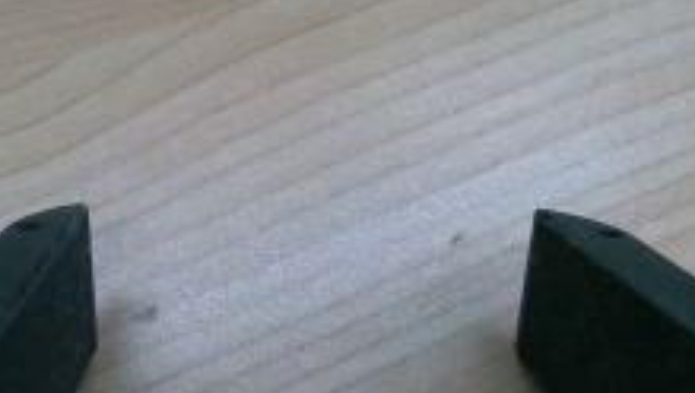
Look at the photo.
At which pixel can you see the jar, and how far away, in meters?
I can't find the jar in this picture.
